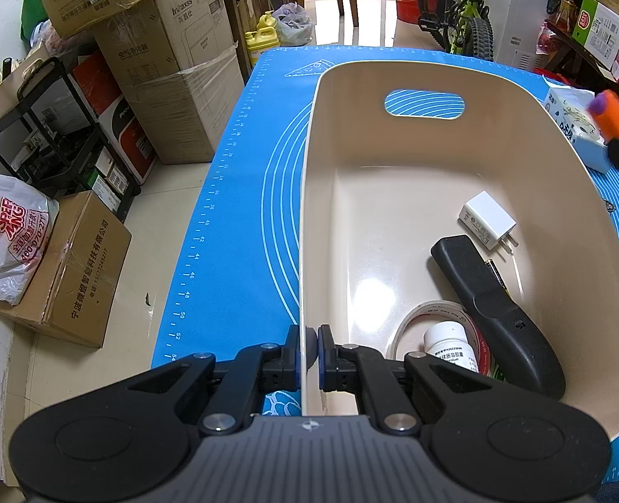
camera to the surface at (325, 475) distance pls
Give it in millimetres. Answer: 44 mm
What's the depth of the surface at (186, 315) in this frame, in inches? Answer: 9.8 in
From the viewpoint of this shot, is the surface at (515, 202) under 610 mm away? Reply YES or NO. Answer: YES
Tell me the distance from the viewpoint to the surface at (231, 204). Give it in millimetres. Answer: 305 mm
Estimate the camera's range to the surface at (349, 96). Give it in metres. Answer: 0.242 m
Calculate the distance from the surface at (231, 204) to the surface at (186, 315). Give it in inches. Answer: 4.8 in
